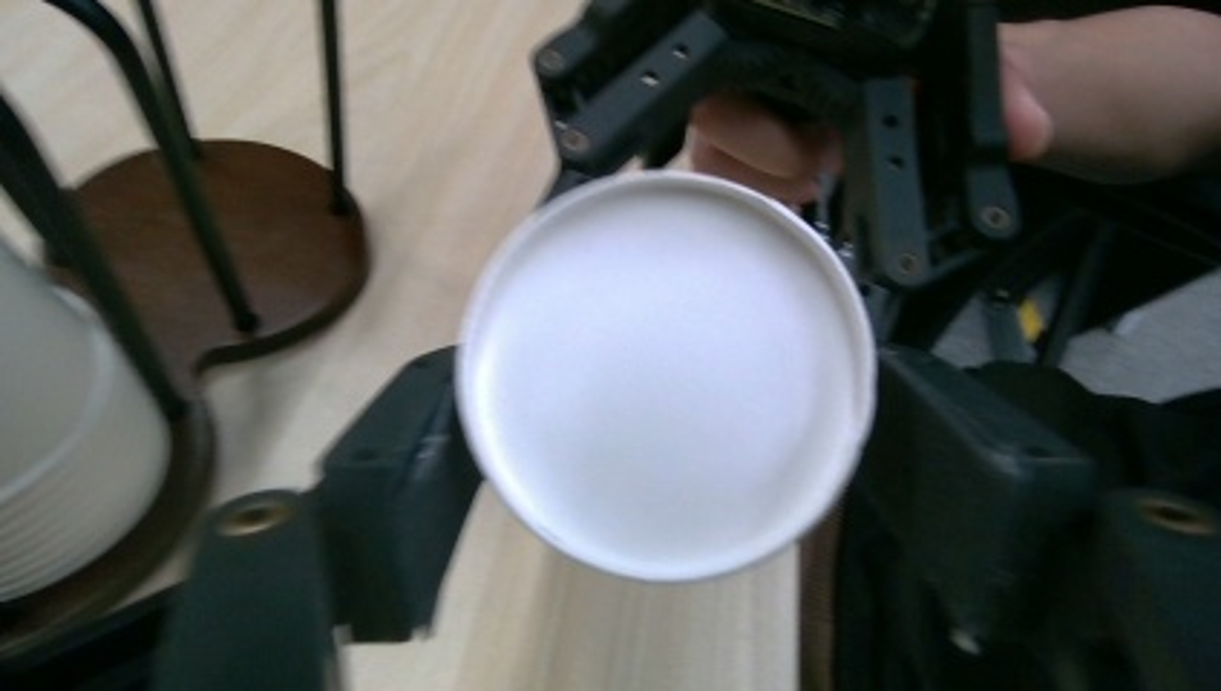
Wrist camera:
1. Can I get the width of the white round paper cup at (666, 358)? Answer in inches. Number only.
2
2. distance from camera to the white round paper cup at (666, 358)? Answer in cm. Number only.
9
